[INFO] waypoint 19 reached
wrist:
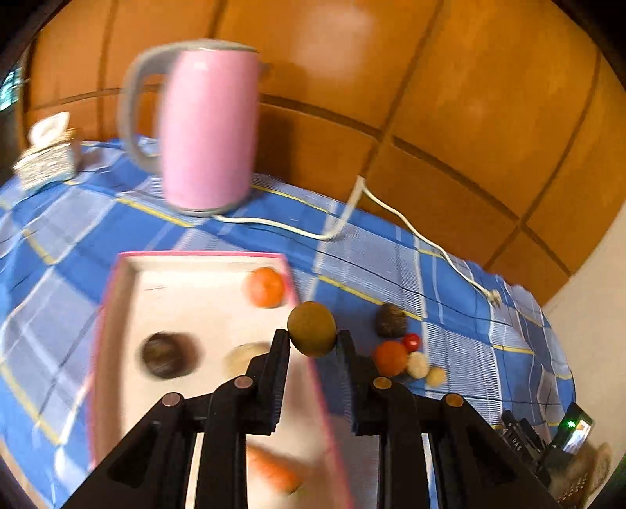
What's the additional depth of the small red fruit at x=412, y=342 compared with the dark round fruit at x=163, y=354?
10.1 centimetres
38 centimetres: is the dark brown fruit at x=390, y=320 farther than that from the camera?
no
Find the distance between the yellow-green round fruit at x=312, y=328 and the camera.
11.8 centimetres
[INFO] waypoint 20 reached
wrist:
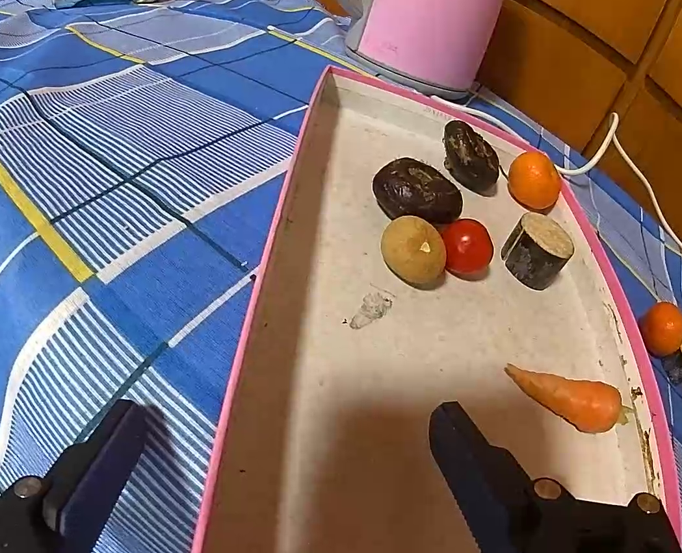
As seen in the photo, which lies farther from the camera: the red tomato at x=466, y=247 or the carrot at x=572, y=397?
the red tomato
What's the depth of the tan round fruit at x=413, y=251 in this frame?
15.7 centimetres
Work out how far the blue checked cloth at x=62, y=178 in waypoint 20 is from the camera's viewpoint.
14.9 centimetres
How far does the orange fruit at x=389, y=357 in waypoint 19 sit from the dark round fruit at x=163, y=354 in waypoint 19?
20.8 centimetres
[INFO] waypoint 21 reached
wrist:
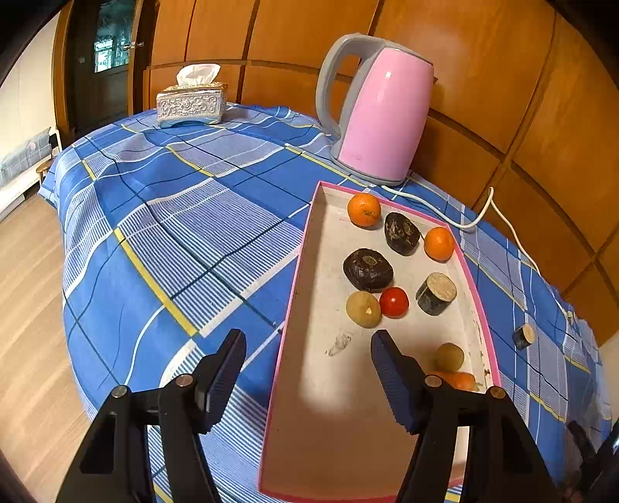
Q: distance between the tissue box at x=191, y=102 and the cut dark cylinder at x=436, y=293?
59.2 centimetres
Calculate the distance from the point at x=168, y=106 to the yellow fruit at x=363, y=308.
58.6 centimetres
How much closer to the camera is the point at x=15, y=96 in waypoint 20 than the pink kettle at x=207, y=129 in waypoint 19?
5.2 centimetres
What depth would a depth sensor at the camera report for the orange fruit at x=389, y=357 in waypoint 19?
22.2 centimetres
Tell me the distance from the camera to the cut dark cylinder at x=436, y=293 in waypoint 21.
19.3 centimetres
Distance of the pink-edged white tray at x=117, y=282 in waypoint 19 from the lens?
18.6 centimetres
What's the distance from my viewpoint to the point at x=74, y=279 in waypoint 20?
12.1 centimetres
